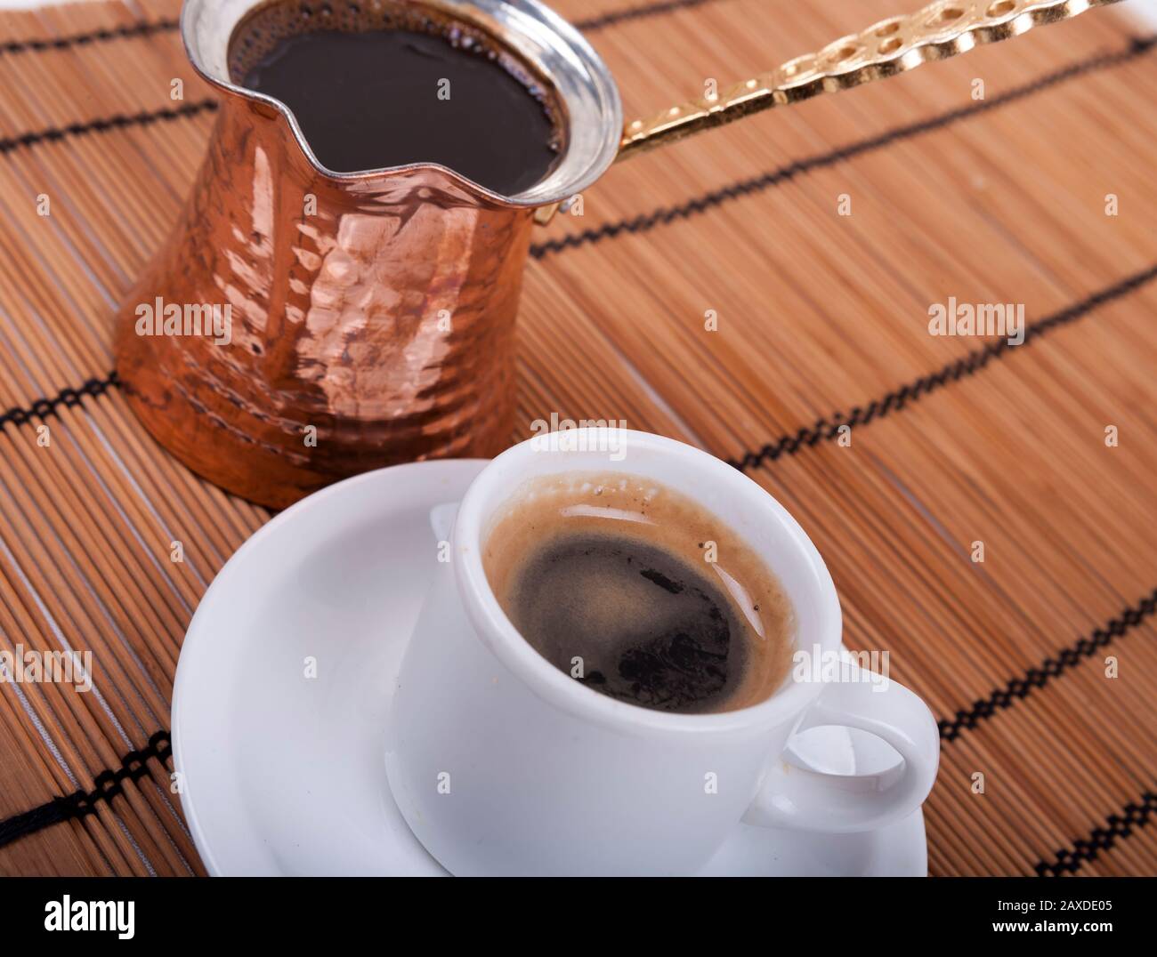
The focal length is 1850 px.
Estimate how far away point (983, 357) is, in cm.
40.9
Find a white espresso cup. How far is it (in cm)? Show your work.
Position in the image: (602, 752)
Edges: (394, 697), (932, 720)
Size in the image = √((932 − 394)² + (720 − 697)²) = 538 px
True size ≈ 7.9 cm
Depth = focal length × true size / size in the image = 1850 × 7.9 / 538 = 27.2 cm
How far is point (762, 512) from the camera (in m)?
0.29
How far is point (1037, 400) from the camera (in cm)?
40.2
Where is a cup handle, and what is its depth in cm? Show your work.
Position in the image: (854, 791)
Edges: (759, 825), (926, 705)
Size in the image = √((926 − 759)² + (825 − 705)²) = 206 px
True size ≈ 3.1 cm
Depth = focal length × true size / size in the image = 1850 × 3.1 / 206 = 27.8 cm
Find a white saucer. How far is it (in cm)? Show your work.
Position in the image: (328, 721)
Edges: (184, 647), (925, 854)
Size in the image = √((925 − 184)² + (854 − 647)²) = 769 px
True size ≈ 12.4 cm
Depth = focal length × true size / size in the image = 1850 × 12.4 / 769 = 29.8 cm
